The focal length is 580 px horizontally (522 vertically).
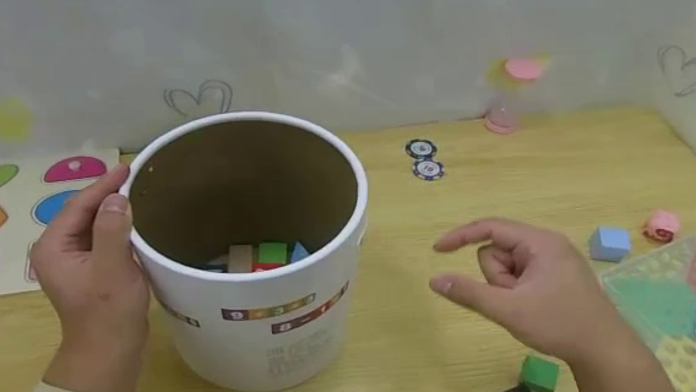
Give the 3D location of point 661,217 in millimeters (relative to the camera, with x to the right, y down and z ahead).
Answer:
(344, 28, 662)

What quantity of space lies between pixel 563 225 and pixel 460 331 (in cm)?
19.8

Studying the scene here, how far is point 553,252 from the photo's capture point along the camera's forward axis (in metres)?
0.393

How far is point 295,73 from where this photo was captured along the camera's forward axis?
67.0 centimetres

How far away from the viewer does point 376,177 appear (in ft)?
2.343

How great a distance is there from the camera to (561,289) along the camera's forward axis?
1.225 feet

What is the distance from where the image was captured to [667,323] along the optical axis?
0.573 m

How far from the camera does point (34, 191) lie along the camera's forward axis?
2.205ft

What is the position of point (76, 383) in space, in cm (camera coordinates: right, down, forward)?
(-18.3, 14.0, 37.0)

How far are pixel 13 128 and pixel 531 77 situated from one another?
2.065 ft

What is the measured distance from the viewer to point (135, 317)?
383 millimetres

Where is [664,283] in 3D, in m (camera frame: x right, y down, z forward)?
(0.323, 0.100, 0.612)

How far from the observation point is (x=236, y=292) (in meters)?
0.375

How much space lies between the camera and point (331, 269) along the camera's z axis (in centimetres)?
41.1
